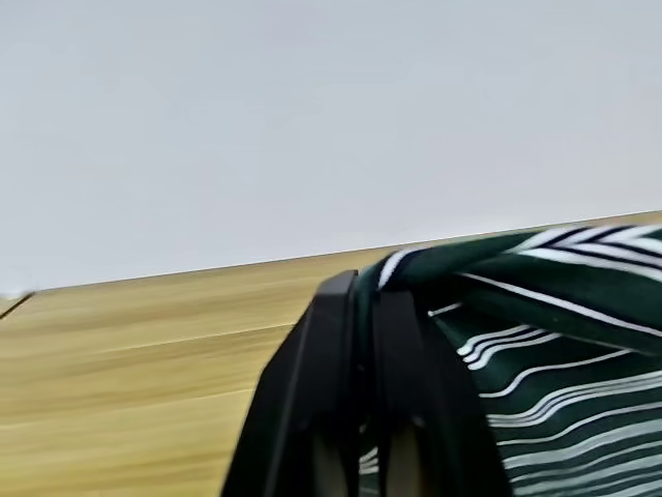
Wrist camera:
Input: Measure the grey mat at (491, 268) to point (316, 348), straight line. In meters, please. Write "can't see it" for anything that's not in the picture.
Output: can't see it
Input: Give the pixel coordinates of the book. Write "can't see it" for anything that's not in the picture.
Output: can't see it
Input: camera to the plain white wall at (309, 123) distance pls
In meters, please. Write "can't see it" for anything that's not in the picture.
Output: 0.482 m
